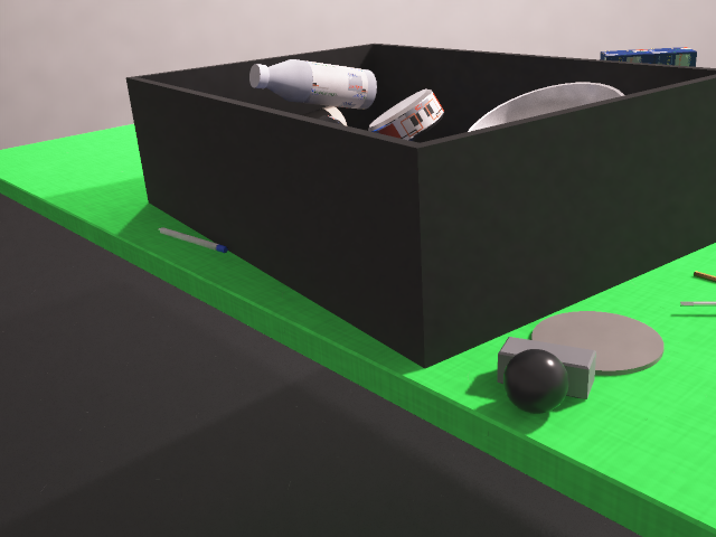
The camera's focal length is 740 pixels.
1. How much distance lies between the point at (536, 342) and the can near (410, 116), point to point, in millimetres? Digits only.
351
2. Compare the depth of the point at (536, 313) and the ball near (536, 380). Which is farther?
point at (536, 313)
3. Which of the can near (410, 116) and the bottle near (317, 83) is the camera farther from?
bottle
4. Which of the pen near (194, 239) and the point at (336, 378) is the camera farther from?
point at (336, 378)
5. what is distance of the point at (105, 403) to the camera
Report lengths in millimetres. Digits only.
1977
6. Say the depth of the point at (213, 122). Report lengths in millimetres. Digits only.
764
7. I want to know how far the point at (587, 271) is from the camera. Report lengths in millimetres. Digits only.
643
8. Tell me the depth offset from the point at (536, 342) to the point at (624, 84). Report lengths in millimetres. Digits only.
265
